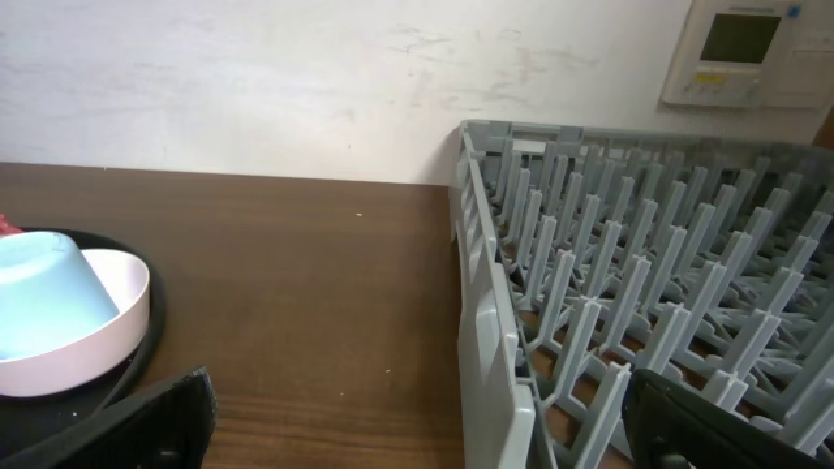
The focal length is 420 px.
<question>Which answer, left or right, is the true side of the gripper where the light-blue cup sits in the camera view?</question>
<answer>Left.</answer>
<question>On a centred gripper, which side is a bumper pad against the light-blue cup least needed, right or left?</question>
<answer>Right.</answer>
